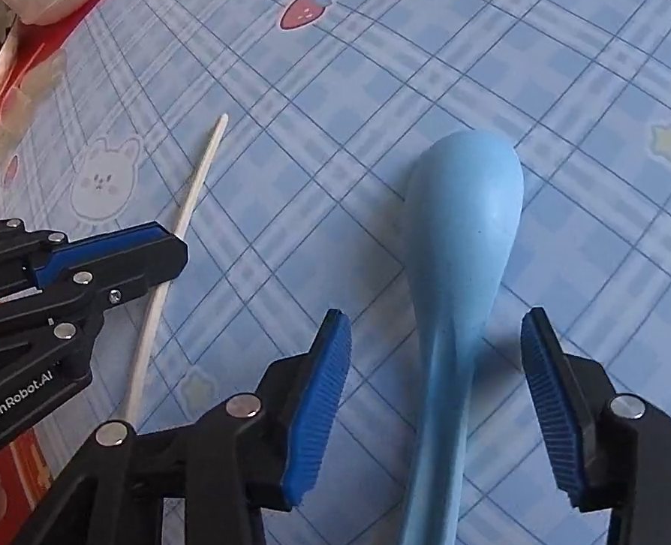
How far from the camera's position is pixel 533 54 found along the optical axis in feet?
0.474

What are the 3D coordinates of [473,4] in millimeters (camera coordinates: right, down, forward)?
(53, -110, 160)

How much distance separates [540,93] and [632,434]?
124 mm

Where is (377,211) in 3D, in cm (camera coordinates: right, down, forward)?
(1.4, -2.1, 15.6)

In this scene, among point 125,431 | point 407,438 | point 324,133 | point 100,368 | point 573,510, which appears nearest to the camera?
point 125,431

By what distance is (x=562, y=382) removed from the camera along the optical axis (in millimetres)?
78

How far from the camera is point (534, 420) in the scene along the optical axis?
11.9 cm

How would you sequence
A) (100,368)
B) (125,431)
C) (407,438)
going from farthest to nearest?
(100,368)
(407,438)
(125,431)

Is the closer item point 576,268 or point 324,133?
point 576,268

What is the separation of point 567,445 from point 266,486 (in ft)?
0.161

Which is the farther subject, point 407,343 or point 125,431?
point 407,343

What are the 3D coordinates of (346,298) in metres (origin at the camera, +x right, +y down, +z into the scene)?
(0.003, 0.009, 0.153)

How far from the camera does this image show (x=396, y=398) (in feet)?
0.454

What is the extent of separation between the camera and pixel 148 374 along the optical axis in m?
0.183

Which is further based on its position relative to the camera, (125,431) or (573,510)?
(573,510)

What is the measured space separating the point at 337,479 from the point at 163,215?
13.4 cm

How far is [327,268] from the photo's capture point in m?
0.159

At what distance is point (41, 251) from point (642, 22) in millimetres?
253

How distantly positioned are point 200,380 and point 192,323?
23 millimetres

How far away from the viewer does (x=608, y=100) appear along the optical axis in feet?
0.423

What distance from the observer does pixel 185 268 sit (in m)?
0.187

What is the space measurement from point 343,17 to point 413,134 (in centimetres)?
7.7

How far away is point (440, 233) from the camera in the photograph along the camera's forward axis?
0.392ft
